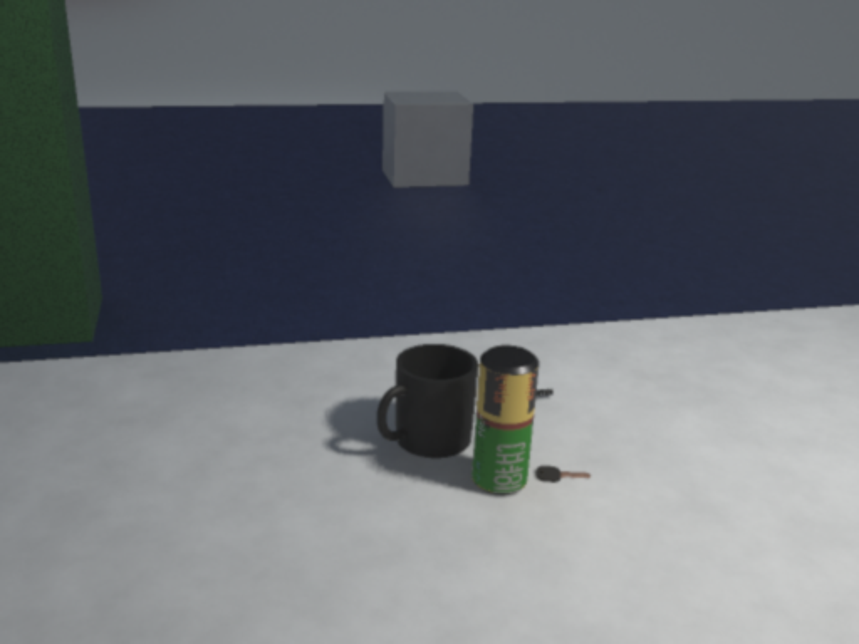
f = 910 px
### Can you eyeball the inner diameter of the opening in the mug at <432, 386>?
2.8in.

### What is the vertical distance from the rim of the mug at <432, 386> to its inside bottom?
3.3in.

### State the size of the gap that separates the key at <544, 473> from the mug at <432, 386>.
2.9in.

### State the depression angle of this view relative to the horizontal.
25 deg.

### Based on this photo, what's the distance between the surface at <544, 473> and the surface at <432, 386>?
5.4in.

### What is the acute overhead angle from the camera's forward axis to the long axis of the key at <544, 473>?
89 deg.

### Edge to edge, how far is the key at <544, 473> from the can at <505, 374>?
0.4in.

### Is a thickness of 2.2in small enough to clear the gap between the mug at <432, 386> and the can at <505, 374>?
Nope.

